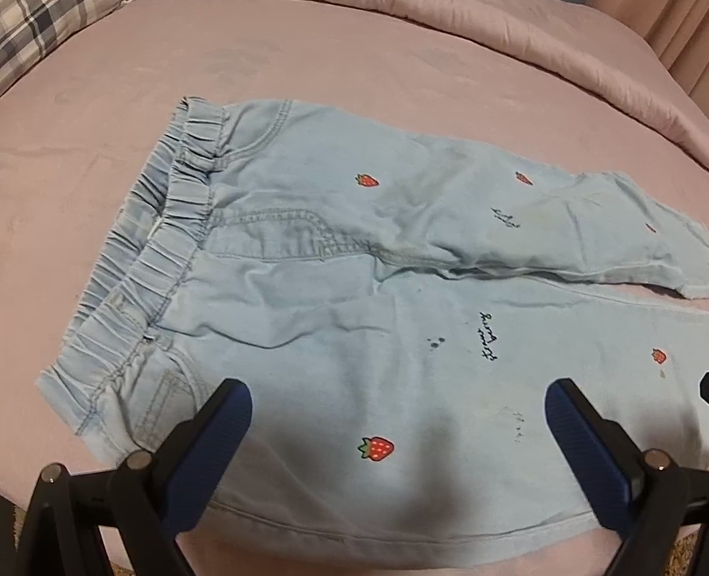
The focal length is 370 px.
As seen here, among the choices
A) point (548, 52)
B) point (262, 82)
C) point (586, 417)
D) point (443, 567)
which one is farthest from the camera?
point (548, 52)

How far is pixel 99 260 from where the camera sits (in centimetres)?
17.0

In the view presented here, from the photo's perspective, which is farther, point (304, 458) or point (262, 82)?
point (262, 82)

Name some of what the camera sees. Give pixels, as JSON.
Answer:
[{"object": "plaid pillow", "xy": [14, 14]}]

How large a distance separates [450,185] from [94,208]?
0.908ft

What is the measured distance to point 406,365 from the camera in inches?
8.22

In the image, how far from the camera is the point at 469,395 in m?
0.20

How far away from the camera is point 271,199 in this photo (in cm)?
24.7

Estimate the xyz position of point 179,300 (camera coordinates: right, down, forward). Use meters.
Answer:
(-0.100, 0.007, 0.192)

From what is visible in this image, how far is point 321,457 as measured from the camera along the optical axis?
174 millimetres

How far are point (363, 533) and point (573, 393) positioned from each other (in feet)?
0.43

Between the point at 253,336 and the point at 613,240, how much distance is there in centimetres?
29.3

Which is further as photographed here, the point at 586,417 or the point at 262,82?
the point at 262,82

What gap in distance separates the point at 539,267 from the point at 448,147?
0.15 metres

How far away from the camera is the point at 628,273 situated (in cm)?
26.2

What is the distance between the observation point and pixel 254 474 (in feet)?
0.54

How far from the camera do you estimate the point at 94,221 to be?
0.23m

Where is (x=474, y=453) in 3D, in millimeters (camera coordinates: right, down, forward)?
(66, 95, 185)
